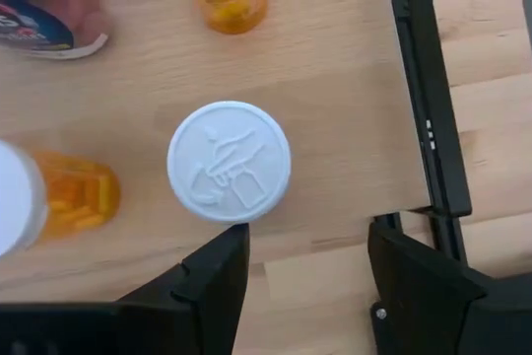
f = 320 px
Q: Sweeping across the picture rightward, which of the pink bottle at (53, 29) or the white cap at (229, 158) gets touched first?
A: the pink bottle
Q: If x-coordinates increased from the right edge toward the left edge, would the white cap at (229, 158) have a higher x-coordinate than the pink bottle at (53, 29)?
A: no
Q: If the pink bottle at (53, 29) were put where the white cap at (229, 158) is and the white cap at (229, 158) where the pink bottle at (53, 29) is, would the white cap at (229, 158) be moving away from the camera?
A: yes
Q: Picture a shutter sliding down over the image from the top. Which gets covered first: the pink bottle at (53, 29) or the white cap at (229, 158)?
A: the pink bottle
